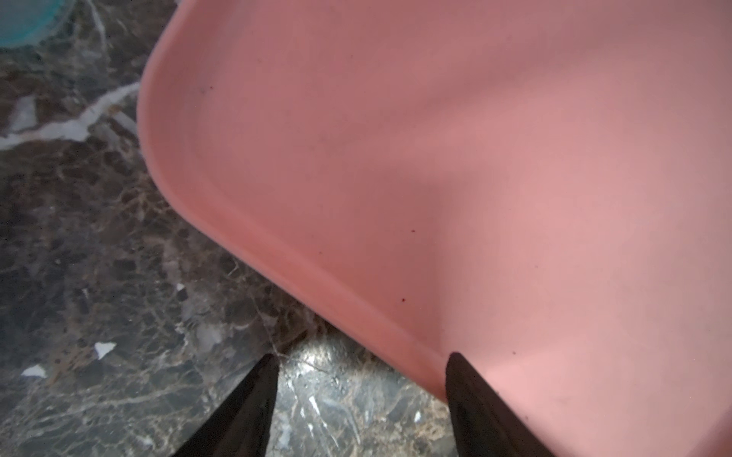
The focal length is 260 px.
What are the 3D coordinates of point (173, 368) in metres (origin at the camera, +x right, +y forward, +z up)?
(-0.073, 0.101, -0.055)

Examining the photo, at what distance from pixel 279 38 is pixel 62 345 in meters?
0.136

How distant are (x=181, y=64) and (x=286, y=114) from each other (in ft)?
0.126

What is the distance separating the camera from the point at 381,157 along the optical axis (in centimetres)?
9.6

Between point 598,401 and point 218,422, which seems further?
point 598,401

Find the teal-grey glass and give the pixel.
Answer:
(23, 20)

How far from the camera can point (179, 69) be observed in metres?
0.089

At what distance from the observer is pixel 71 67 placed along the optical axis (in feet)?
0.293

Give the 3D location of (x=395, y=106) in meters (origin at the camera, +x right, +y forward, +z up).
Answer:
(0.014, 0.095, 0.039)

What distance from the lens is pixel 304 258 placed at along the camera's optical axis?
0.097m

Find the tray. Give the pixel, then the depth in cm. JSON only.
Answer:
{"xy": [435, 158], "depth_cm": 9.8}

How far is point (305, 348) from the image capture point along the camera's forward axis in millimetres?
103

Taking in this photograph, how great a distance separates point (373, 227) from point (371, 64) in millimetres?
55

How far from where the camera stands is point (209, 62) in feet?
0.298

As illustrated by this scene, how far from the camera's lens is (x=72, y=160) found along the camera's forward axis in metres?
0.093

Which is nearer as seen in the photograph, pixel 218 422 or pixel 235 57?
pixel 218 422

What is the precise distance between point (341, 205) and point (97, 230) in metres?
0.091

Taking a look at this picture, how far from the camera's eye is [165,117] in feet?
0.300
